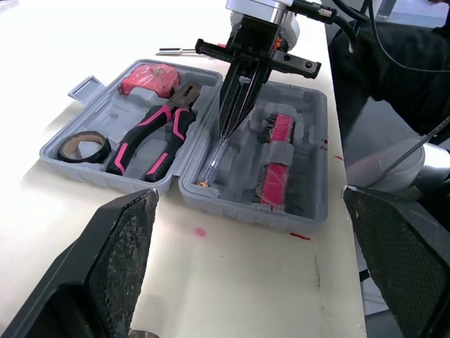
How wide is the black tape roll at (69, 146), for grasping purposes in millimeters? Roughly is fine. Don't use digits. Forty-six millimetres.
